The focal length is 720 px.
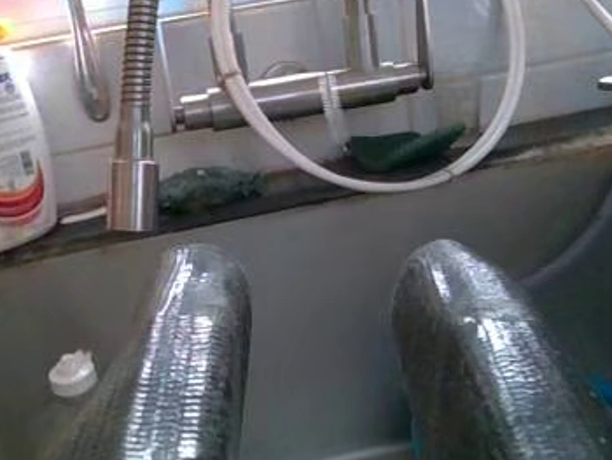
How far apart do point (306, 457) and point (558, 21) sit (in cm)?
39.5

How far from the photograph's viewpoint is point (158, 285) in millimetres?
87

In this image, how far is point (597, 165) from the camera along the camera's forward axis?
0.536 m

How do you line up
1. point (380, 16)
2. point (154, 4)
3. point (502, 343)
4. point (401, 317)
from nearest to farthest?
point (502, 343)
point (401, 317)
point (154, 4)
point (380, 16)

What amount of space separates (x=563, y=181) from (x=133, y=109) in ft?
1.139

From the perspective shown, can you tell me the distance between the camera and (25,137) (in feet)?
1.508

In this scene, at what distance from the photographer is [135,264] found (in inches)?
18.50

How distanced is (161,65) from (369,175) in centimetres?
16.5

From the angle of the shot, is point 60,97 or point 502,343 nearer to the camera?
point 502,343

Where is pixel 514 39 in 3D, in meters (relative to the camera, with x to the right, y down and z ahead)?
(0.158, -0.145, 0.540)

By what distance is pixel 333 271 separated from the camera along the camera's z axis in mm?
507

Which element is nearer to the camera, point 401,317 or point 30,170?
point 401,317

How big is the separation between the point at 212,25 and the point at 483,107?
221mm

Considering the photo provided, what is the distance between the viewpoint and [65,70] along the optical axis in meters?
0.498

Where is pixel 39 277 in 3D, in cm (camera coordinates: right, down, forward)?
(-17.8, 3.2, 45.6)

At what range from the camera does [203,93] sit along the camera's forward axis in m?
0.488

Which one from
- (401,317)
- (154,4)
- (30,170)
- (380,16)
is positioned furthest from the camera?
(380,16)

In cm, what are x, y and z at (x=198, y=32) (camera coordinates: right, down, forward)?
(-7.5, -13.7, 48.3)

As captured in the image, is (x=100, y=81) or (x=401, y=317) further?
(x=100, y=81)

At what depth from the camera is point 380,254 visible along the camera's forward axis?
0.513m

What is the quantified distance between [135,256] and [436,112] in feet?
0.816

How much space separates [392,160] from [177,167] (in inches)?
6.13

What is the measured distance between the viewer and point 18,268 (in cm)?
45.2
